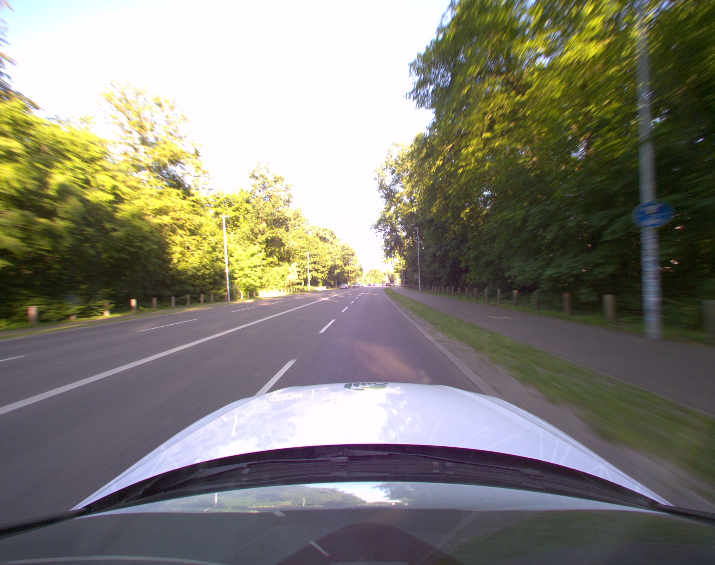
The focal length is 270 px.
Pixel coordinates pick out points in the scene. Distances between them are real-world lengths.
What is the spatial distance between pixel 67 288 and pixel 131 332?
8350mm

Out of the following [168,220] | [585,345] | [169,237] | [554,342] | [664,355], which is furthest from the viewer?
[169,237]

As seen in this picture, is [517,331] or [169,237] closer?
[517,331]

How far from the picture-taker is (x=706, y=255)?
741 cm

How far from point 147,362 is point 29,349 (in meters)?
4.08

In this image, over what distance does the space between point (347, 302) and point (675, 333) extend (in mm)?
17884

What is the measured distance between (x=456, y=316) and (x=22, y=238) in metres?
17.1

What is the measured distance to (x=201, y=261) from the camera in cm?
2187

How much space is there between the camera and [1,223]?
9.38 meters

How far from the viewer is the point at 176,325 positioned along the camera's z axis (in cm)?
1025

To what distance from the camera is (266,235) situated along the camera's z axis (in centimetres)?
4255

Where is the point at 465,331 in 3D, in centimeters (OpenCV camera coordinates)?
(302, 147, 784)

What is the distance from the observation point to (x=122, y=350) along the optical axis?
20.5 feet

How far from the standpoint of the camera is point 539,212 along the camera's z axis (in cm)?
985

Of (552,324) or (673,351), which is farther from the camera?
(552,324)

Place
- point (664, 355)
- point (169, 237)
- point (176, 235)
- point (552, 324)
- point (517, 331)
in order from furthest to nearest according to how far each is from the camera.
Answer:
point (176, 235)
point (169, 237)
point (552, 324)
point (517, 331)
point (664, 355)

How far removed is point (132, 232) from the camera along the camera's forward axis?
1342cm

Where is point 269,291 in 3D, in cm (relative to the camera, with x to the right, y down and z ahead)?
(-1364, 148, 3946)

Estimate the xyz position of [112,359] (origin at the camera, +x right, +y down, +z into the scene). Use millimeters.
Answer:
(-5100, 1588, 5447)

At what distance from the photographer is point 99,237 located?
12.6 metres

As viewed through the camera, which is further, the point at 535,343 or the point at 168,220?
the point at 168,220

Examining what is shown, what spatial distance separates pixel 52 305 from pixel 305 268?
48.8 m

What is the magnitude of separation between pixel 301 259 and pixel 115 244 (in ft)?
166
